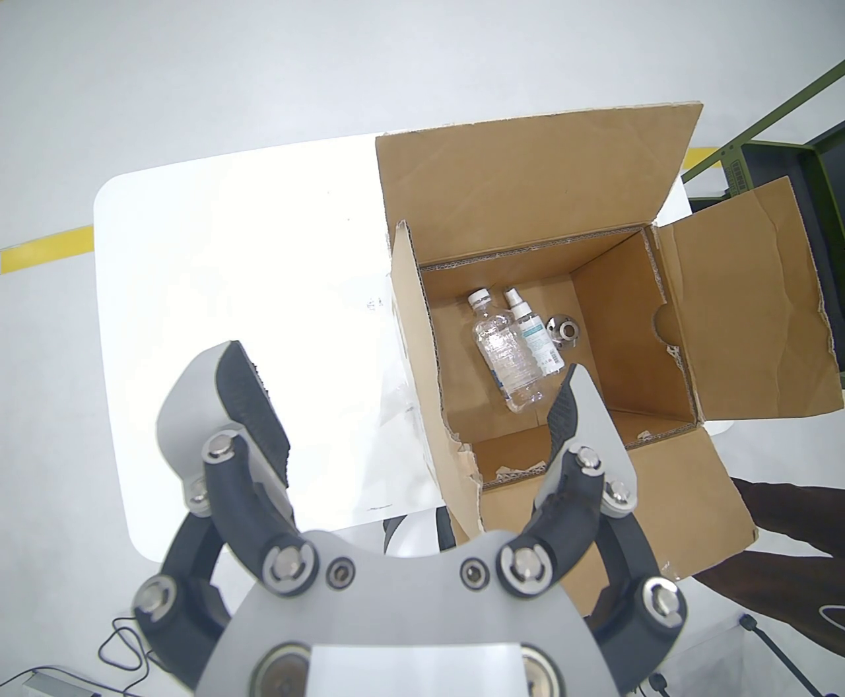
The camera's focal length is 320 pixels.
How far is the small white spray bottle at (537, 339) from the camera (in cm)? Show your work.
True size ≈ 13.9 cm
Endpoints: (511, 288), (556, 374)
Size in the image = √((556 - 511)² + (374 - 288)²) = 97 px
Distance = focal length · true size / size in the image = 320 · 13.9 / 97 = 45.9 cm
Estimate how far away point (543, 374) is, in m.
0.45
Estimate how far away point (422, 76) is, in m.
1.19
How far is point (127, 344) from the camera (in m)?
0.45
